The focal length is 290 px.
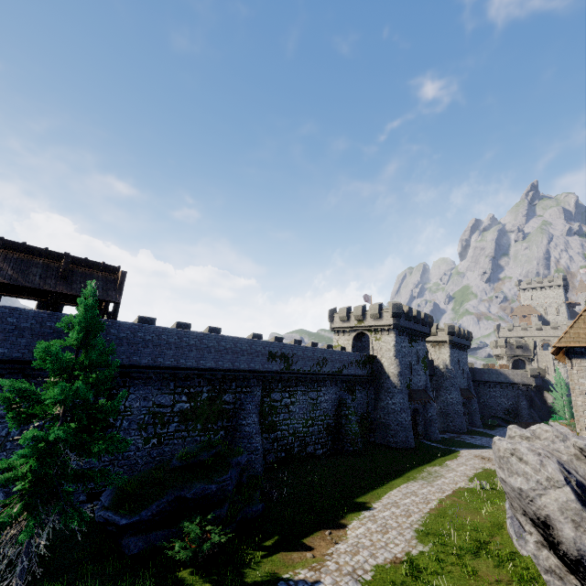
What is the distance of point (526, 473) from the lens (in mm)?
10328

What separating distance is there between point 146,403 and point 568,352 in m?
24.4

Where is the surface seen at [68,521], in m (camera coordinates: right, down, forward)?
(-6.41, 6.52, 8.36)

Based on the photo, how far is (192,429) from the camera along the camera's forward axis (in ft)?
67.8

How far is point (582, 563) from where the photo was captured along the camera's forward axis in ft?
30.5

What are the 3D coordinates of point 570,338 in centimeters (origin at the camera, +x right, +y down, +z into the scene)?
(1400, 228, 1476)

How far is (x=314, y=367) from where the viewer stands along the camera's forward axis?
29609 millimetres

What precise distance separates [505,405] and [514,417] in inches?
93.7

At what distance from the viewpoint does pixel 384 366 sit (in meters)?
37.1

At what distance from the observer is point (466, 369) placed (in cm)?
5534

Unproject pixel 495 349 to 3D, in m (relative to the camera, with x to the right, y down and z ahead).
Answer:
(46.64, 12.95, 67.38)

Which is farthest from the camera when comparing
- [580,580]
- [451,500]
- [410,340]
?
[410,340]

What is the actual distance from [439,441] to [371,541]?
1129 inches

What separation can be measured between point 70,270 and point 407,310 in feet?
116

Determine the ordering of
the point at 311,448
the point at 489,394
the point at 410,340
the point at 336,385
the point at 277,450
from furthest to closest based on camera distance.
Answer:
the point at 489,394 > the point at 410,340 > the point at 336,385 > the point at 311,448 > the point at 277,450

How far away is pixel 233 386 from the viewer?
23359mm

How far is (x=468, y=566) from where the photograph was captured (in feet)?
40.2

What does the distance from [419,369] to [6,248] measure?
43696 millimetres

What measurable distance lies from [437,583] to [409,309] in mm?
30140

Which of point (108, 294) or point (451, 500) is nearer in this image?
point (108, 294)

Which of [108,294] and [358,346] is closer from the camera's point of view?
[108,294]

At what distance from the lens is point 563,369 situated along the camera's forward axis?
68375 mm

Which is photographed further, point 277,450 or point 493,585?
point 277,450
